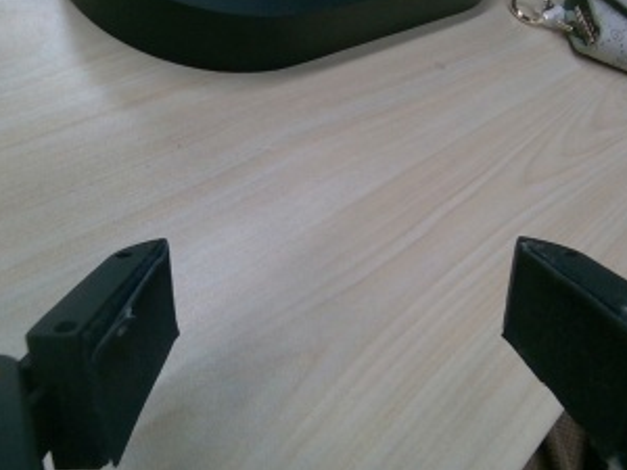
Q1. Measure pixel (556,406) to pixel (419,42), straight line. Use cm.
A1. about 19.8 centimeters

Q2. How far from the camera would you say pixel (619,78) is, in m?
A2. about 0.309 meters

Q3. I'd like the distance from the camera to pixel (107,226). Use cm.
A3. about 15.1 centimeters

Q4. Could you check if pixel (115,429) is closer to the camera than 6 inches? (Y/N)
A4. Y

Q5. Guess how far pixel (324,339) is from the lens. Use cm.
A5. about 15.4 centimeters

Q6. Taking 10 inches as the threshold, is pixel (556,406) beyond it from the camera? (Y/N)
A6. N

